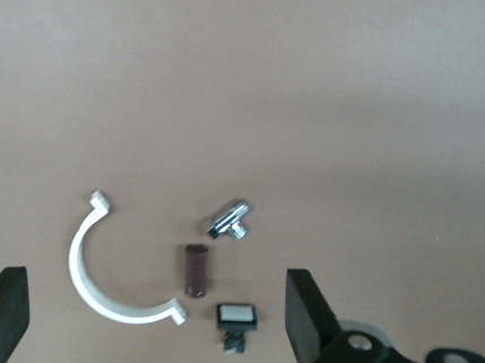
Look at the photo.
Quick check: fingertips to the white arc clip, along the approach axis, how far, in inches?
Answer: 15.1
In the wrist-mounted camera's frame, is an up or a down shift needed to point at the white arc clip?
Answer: down
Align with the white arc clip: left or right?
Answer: left
